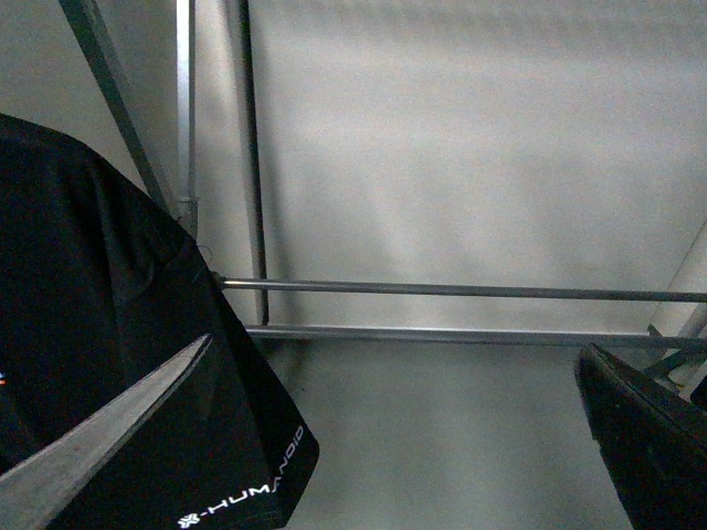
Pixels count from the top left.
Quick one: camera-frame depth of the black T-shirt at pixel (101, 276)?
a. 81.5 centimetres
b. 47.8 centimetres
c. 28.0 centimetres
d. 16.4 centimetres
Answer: c
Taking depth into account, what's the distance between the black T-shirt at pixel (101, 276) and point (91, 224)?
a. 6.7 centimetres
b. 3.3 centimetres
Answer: b
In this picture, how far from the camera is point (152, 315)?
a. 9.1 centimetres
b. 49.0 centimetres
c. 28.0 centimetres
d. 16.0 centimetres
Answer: c
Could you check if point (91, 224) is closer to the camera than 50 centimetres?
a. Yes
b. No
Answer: a
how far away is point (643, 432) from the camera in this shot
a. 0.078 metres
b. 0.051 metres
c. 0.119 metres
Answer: a
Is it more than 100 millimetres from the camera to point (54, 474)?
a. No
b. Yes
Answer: a
